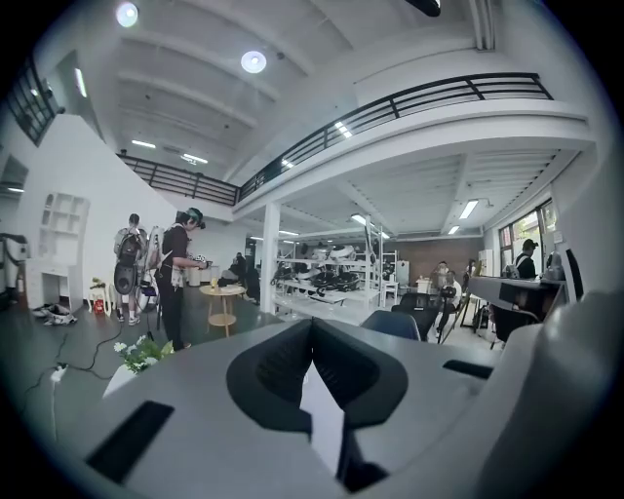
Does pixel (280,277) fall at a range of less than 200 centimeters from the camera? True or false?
false

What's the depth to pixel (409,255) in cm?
576

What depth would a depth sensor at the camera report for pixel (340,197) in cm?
363

